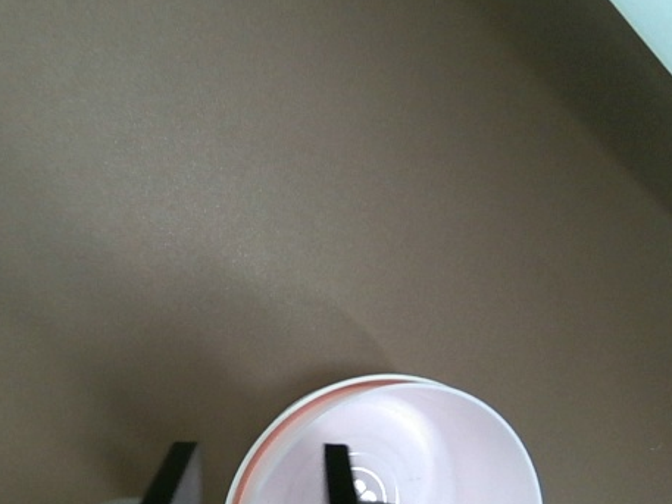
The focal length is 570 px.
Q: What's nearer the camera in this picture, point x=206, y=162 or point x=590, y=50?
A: Point x=206, y=162.
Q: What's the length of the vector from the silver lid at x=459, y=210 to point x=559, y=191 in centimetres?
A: I can't spot any silver lid.
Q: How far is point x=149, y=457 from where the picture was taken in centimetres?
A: 22.3 centimeters.
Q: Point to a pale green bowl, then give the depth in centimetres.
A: I don't see the pale green bowl anywhere in the frame.
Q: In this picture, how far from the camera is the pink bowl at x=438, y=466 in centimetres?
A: 23.6 centimeters.
